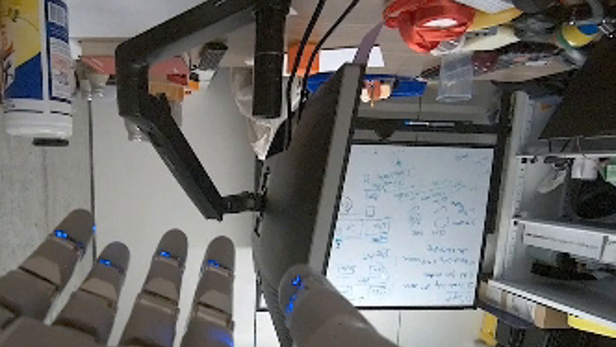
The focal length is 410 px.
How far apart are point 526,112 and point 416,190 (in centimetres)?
62.6

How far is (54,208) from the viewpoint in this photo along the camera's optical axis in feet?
4.249

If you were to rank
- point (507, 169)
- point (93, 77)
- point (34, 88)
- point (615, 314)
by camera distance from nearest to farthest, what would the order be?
point (34, 88)
point (93, 77)
point (615, 314)
point (507, 169)

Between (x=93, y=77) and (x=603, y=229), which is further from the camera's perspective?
(x=603, y=229)

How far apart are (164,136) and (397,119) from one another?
1.608 meters

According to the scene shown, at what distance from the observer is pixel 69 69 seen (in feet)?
2.122

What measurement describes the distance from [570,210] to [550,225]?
19.3 cm

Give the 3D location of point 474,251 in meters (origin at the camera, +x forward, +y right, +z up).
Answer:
(2.239, 0.798, -0.380)

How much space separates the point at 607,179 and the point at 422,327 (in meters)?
1.028

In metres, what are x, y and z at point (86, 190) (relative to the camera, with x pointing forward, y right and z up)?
(1.782, -1.043, -0.063)

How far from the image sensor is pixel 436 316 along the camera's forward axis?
240.3cm

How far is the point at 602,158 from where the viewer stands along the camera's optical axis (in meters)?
1.991

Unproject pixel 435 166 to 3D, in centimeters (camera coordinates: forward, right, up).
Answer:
(214.8, 57.1, 1.1)

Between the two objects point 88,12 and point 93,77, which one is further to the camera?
point 93,77

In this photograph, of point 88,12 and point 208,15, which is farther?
point 88,12

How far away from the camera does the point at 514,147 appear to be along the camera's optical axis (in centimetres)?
230.5

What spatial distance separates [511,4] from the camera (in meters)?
0.716

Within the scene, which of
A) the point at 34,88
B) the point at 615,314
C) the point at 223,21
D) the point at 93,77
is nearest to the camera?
the point at 223,21

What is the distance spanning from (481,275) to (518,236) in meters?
0.251

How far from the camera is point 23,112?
58.5 centimetres

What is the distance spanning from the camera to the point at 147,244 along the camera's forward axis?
201.3 cm

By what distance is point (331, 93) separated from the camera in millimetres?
570

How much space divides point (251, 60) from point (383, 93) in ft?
2.313
